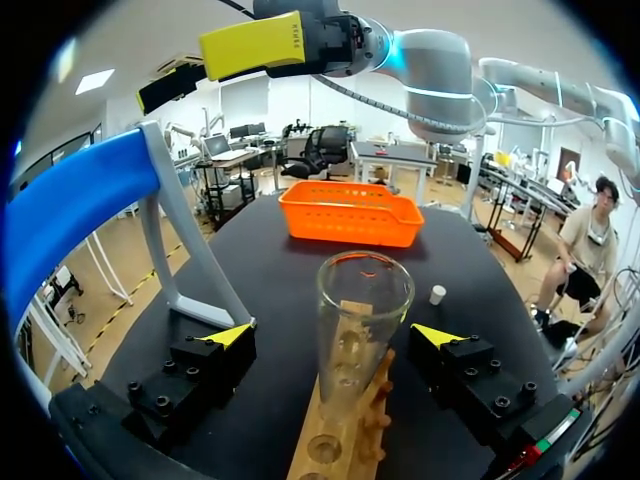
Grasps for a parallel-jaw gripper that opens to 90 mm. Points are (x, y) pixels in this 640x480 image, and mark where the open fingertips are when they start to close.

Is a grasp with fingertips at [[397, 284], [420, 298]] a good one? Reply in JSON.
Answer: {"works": false, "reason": "misses"}

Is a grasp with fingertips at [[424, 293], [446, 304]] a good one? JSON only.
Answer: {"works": true}

